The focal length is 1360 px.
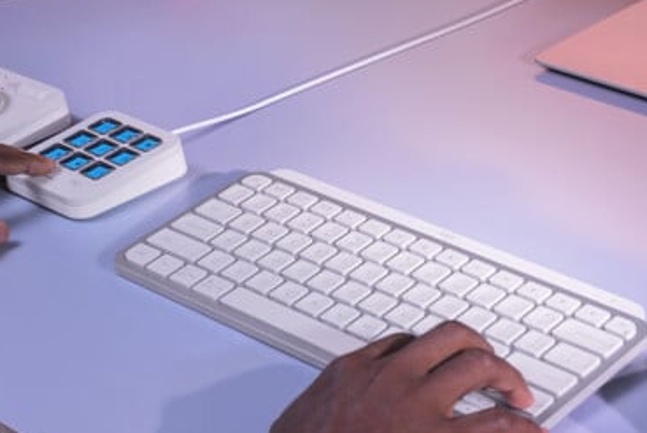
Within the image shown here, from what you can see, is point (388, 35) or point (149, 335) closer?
point (149, 335)

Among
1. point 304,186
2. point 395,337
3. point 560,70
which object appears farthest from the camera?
point 560,70

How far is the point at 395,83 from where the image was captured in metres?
1.07

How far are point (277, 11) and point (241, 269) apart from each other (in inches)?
17.2

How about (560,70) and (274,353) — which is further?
(560,70)

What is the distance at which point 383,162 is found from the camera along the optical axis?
0.97 metres

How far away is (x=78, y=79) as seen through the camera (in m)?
1.11

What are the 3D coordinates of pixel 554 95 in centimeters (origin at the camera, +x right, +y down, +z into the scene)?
(18, -9, 104)

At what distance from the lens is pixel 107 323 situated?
2.71ft

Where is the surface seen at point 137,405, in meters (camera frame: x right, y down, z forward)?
(-0.10, 0.10, 0.75)

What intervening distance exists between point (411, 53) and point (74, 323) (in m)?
0.41

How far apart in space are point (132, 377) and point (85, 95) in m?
0.37

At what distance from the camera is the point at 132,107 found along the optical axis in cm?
107

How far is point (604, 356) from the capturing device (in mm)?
727

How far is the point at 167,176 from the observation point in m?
0.96

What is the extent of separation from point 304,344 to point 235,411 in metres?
0.06

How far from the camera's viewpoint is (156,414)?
745 millimetres

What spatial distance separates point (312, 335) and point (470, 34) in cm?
45

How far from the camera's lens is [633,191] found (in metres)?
0.91

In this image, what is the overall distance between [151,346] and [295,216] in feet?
0.43

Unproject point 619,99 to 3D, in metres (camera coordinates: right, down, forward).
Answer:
(0.22, -0.09, 1.03)

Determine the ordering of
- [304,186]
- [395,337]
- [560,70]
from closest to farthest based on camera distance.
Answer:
[395,337]
[304,186]
[560,70]

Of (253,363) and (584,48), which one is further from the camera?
(584,48)
